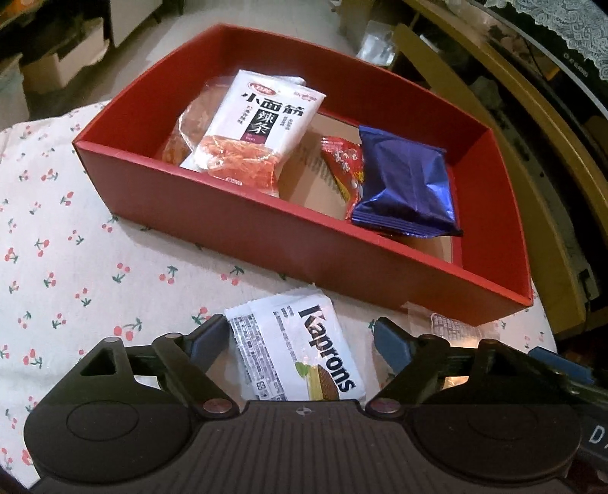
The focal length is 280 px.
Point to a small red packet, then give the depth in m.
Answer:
[342,167], 0.203 m

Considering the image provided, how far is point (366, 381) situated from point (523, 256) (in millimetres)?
133

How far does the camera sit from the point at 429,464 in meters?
0.040

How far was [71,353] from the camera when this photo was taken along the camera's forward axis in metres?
0.121

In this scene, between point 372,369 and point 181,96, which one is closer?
point 372,369

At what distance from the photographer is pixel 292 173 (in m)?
0.211

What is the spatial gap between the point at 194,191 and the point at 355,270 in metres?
0.088

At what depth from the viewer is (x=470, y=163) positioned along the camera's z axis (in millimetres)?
238

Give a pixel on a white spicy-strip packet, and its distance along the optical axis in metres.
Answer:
(262, 125), 0.161 metres

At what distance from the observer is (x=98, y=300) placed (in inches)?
5.52

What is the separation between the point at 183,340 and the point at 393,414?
0.082 metres

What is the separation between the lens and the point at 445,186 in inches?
7.21

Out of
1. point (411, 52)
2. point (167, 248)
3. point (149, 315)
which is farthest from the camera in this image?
point (411, 52)

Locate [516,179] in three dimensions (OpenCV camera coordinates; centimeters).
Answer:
(26.8, -9.6, 27.5)

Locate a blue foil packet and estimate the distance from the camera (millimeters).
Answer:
(402, 182), 180 millimeters

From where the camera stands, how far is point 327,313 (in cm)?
14.3

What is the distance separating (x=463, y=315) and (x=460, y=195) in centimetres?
13.7

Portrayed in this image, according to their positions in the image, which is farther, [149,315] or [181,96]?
[181,96]

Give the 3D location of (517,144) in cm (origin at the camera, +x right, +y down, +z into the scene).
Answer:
(31.1, -16.2, 30.3)

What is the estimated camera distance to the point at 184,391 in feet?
0.215

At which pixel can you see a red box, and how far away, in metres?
(265, 231), 0.135 metres
